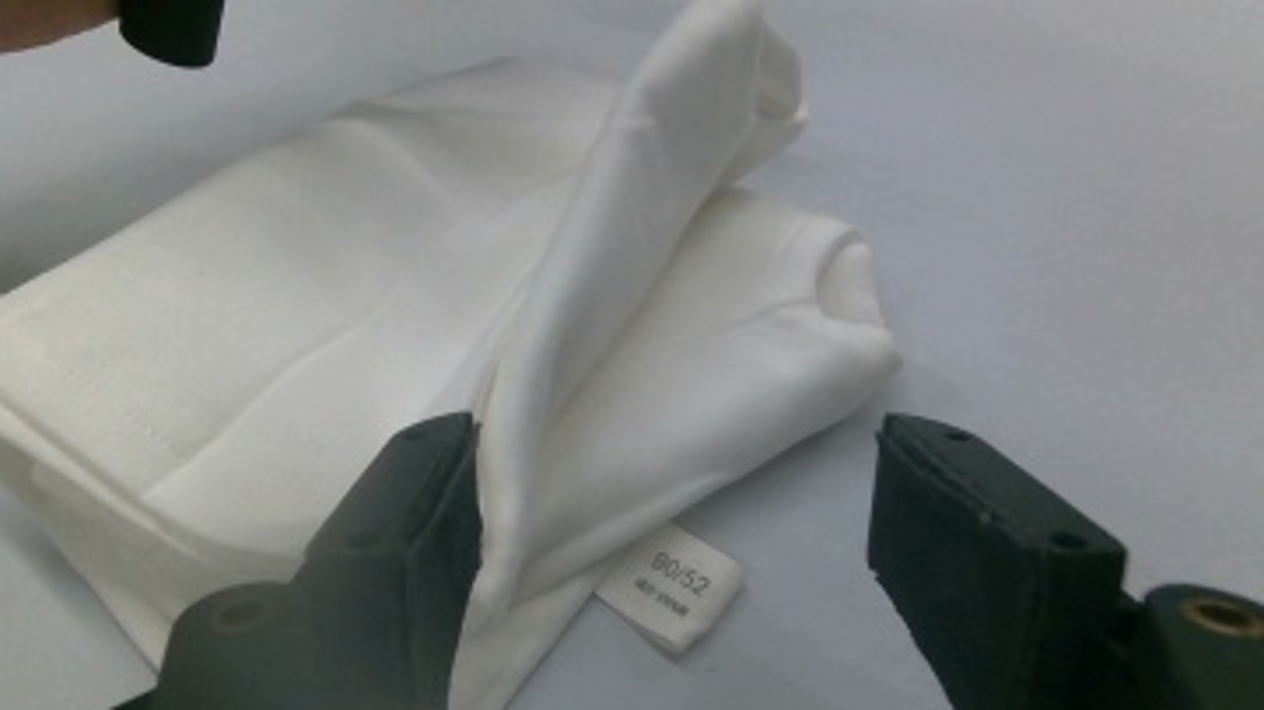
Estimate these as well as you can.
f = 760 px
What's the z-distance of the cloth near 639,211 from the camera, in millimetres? Its depth is about 153 millimetres.
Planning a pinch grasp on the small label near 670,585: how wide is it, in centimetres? Close to 2.2 centimetres.
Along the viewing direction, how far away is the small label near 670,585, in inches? Somewhere near 6.0 inches.
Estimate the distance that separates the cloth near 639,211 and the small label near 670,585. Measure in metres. Close to 0.075 metres.
